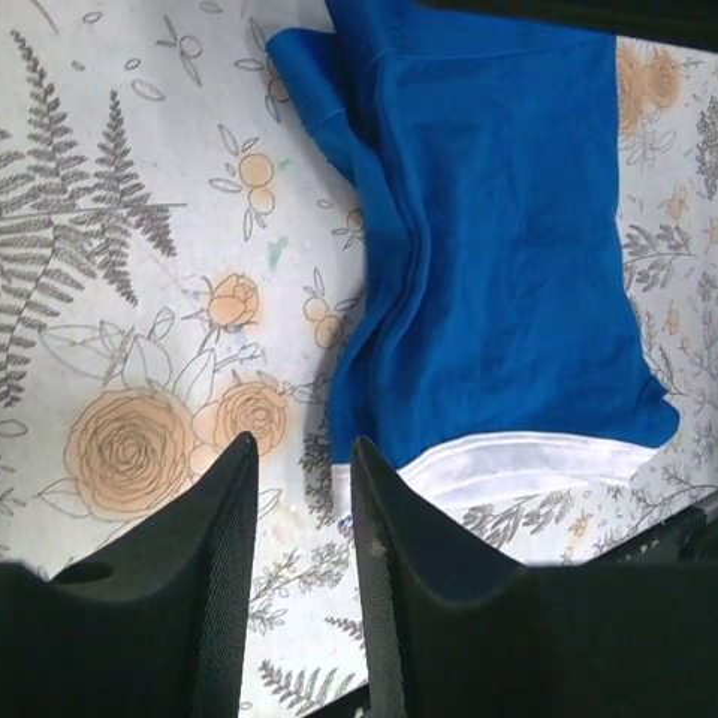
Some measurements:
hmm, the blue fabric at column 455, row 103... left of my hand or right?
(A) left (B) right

B

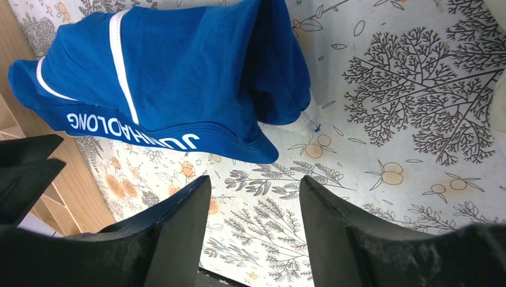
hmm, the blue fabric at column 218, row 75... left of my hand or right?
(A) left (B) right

A

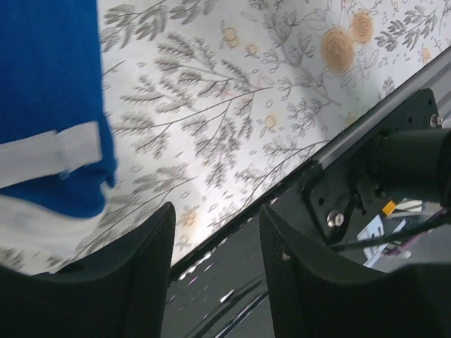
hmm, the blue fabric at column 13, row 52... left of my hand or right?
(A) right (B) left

B

